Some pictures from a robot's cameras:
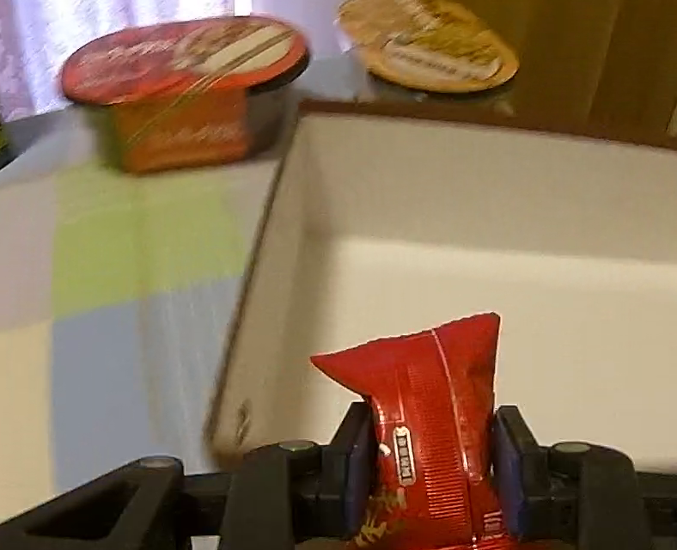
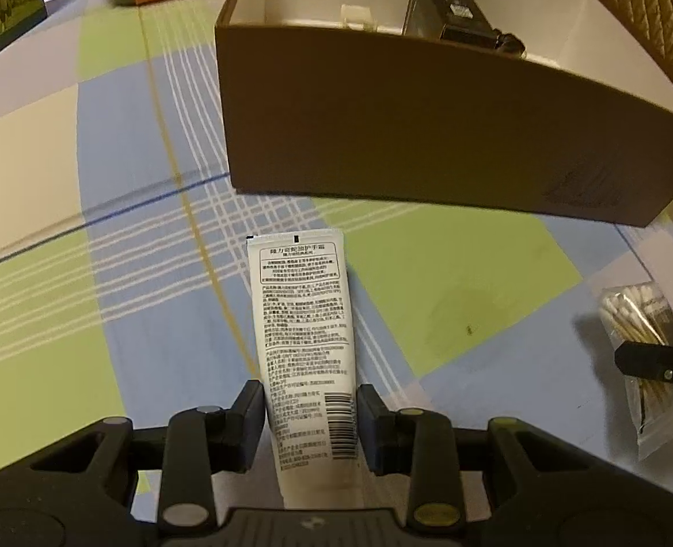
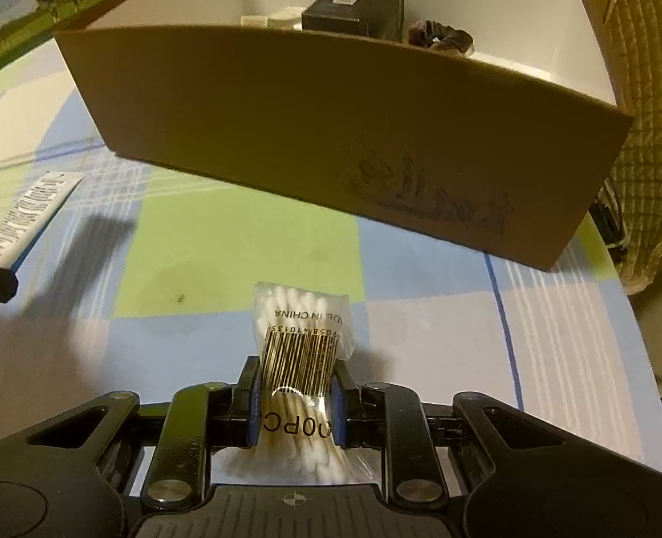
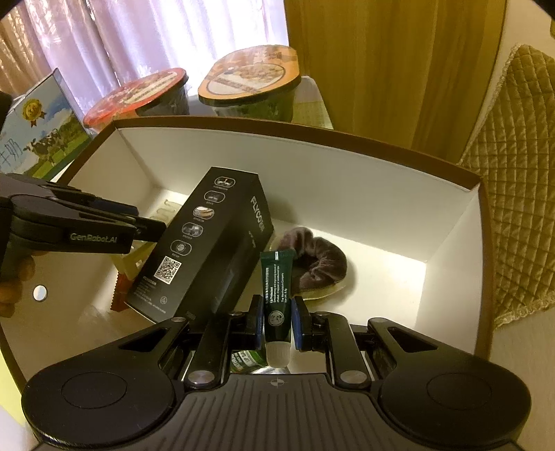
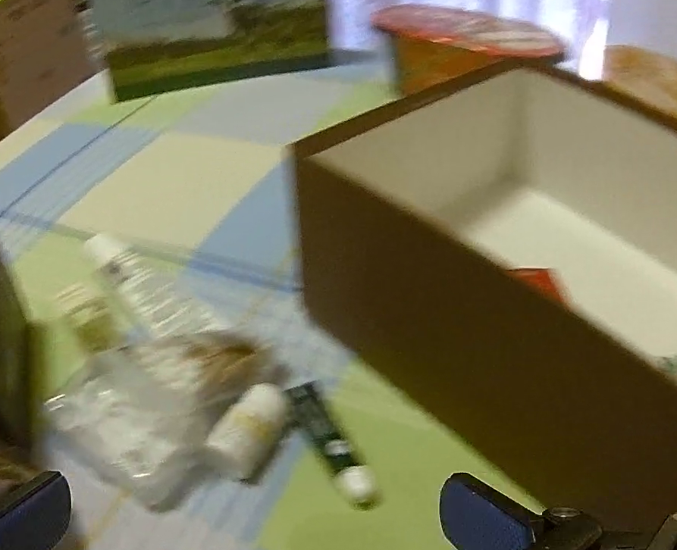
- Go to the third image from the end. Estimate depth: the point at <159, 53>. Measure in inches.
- 7.8 inches
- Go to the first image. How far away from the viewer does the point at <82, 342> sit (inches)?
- 15.7 inches
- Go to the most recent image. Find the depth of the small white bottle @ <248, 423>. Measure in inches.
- 10.5 inches
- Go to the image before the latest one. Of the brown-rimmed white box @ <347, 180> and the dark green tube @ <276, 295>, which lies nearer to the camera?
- the dark green tube
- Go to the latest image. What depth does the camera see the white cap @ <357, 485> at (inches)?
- 9.9 inches
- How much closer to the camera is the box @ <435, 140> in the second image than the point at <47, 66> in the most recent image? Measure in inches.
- 39.3 inches
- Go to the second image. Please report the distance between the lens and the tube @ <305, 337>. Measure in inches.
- 6.2 inches
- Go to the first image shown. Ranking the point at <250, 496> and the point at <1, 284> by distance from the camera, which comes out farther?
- the point at <1, 284>
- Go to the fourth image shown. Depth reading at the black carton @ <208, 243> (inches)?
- 6.3 inches
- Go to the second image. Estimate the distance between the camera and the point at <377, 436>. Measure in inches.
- 4.0 inches
